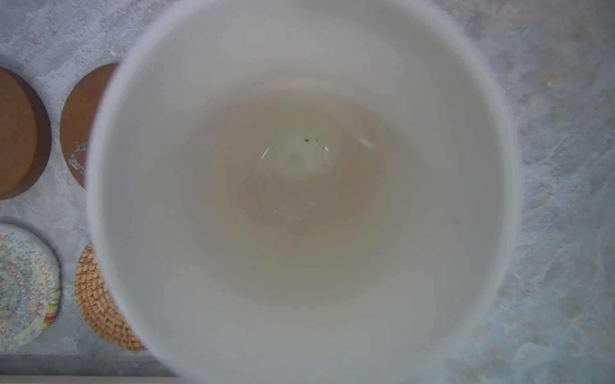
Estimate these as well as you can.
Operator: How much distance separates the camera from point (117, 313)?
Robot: Roughly 19.1 centimetres.
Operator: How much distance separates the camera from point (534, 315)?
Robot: Roughly 19.5 centimetres.
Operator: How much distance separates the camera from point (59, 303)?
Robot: Roughly 19.3 centimetres.
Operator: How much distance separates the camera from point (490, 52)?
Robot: Roughly 18.3 centimetres.
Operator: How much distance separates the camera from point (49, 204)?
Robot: Roughly 19.2 centimetres.
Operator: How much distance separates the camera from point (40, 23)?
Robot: Roughly 18.4 centimetres.
